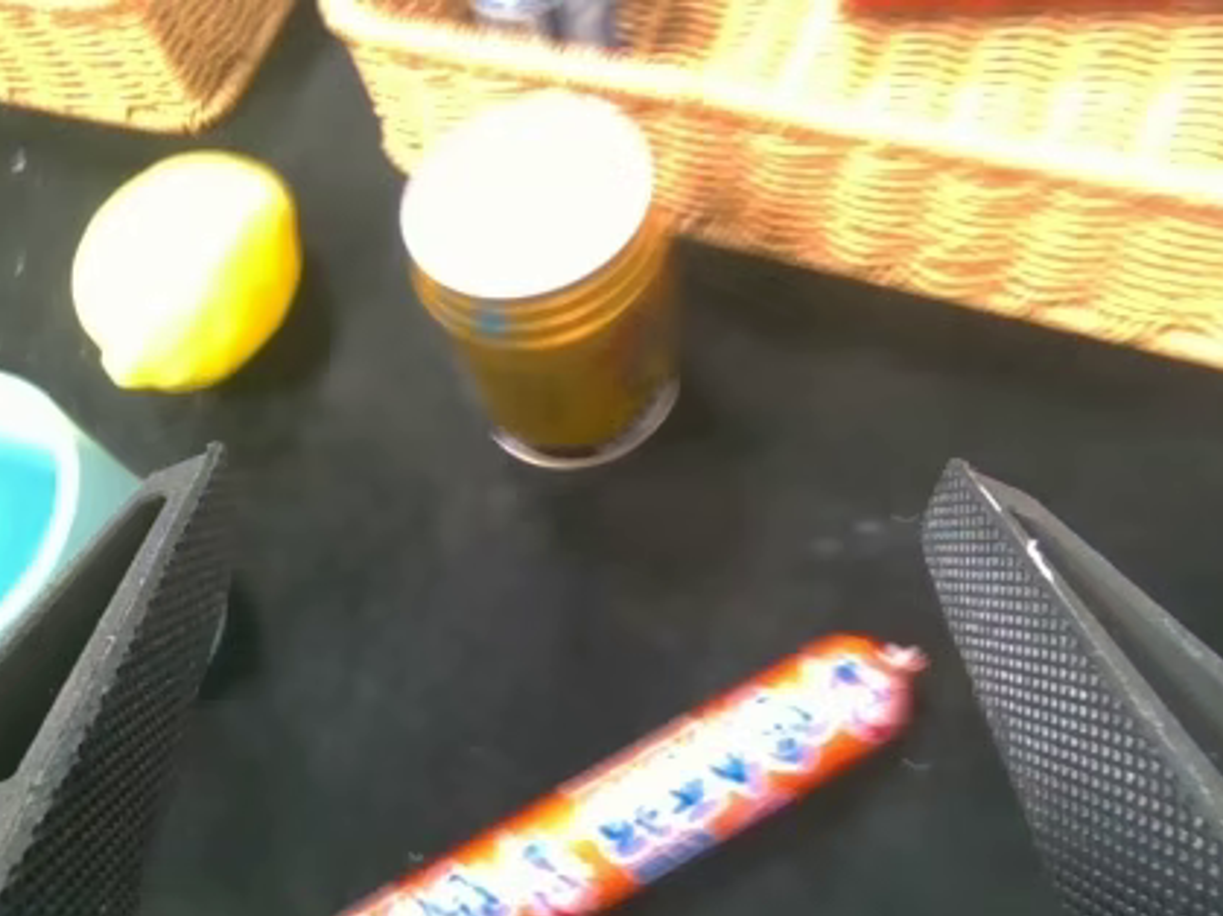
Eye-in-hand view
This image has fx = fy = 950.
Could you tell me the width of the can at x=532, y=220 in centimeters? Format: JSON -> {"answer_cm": 6.2}
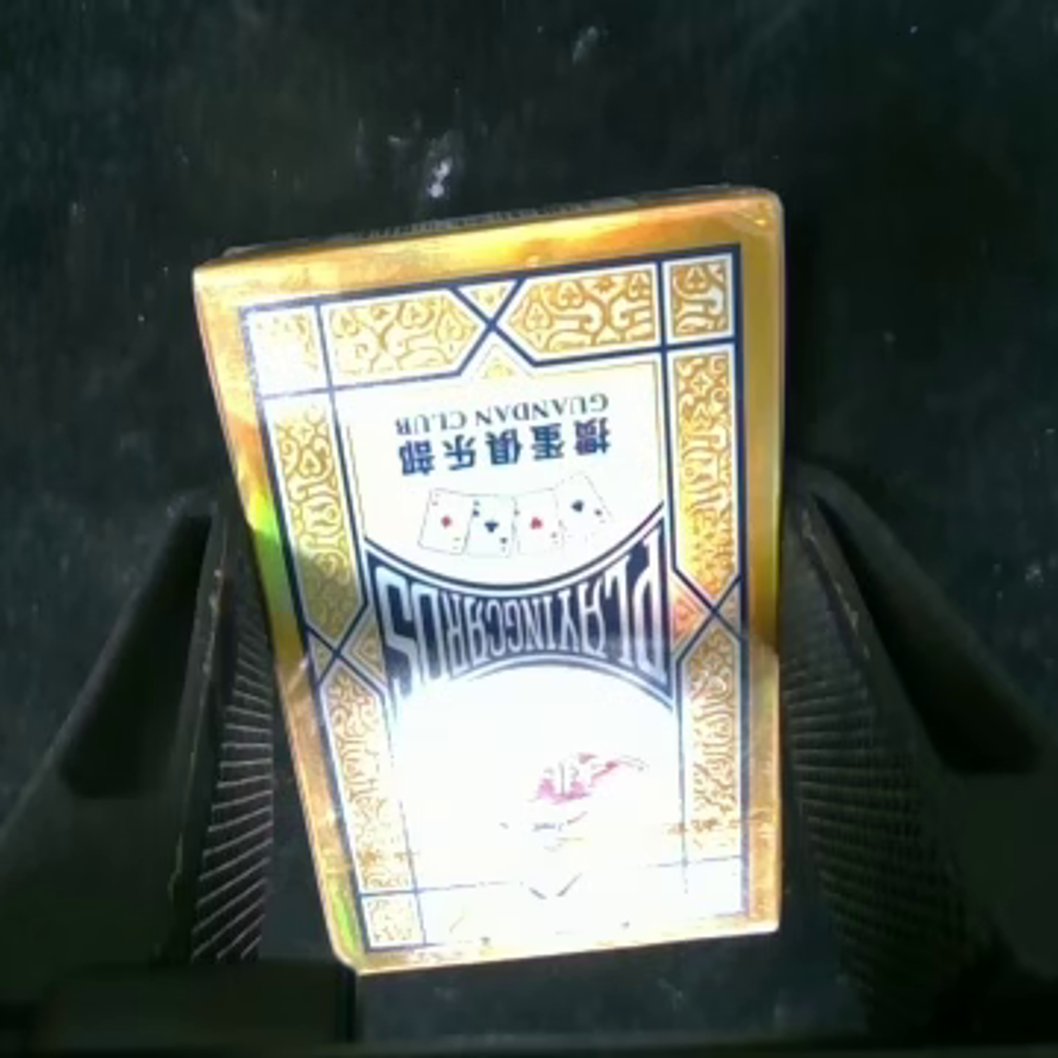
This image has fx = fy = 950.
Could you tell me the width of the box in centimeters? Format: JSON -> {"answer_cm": 6.2}
